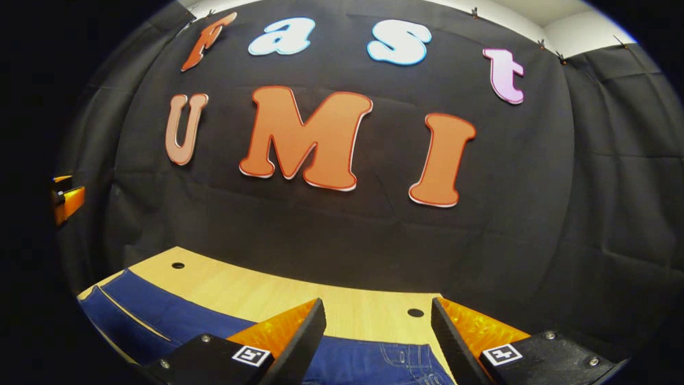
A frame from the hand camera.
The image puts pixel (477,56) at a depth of 547 millimeters.
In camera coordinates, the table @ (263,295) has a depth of 599 millimeters.
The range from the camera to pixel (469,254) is 682 millimeters.
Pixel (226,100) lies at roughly 644 millimeters from the camera.
